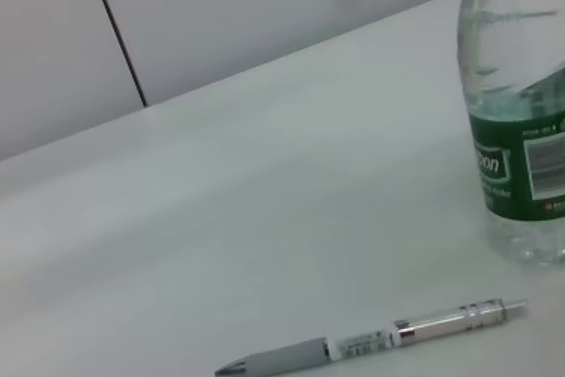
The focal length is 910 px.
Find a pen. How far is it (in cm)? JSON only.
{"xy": [415, 329], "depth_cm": 41.9}
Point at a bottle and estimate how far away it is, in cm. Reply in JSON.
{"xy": [525, 35], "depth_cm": 39.3}
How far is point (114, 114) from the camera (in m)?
0.86
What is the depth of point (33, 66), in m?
0.81
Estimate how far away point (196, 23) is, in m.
0.85
